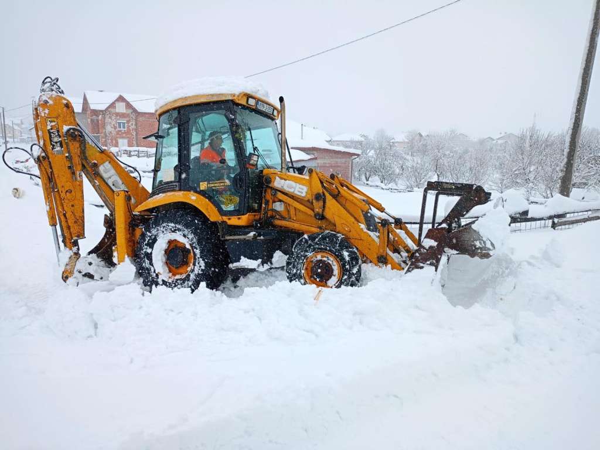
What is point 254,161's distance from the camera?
4.21 meters

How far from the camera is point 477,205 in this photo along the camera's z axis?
3.77 metres

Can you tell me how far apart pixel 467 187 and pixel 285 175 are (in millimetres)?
2197

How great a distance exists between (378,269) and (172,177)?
294 centimetres

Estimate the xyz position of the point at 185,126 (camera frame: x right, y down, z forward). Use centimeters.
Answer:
(-147, -127, 437)

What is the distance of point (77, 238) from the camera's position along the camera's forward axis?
4.70 metres

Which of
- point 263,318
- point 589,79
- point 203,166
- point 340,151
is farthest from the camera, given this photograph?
point 340,151

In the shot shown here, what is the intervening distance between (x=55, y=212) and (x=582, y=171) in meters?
22.0

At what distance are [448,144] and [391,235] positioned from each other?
53043 mm

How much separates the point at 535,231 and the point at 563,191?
1.61m

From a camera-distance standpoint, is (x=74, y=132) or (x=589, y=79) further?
(x=589, y=79)

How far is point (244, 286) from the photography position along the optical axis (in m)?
4.65

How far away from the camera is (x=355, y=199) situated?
4.23m

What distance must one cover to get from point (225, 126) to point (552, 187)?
19468mm

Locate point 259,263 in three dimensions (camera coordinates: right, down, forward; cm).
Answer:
(-54, 51, 448)

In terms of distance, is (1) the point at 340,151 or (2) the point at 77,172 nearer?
(2) the point at 77,172

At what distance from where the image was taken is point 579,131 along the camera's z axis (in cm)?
805

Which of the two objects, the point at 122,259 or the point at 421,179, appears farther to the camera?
the point at 421,179

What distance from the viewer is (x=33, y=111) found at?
4613 millimetres

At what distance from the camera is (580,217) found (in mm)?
8398

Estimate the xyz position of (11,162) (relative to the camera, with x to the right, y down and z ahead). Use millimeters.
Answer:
(-17999, -3929, 21203)

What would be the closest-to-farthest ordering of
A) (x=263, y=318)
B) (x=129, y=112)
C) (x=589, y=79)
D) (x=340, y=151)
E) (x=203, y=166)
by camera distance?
1. (x=263, y=318)
2. (x=203, y=166)
3. (x=589, y=79)
4. (x=340, y=151)
5. (x=129, y=112)

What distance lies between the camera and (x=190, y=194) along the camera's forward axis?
4336mm
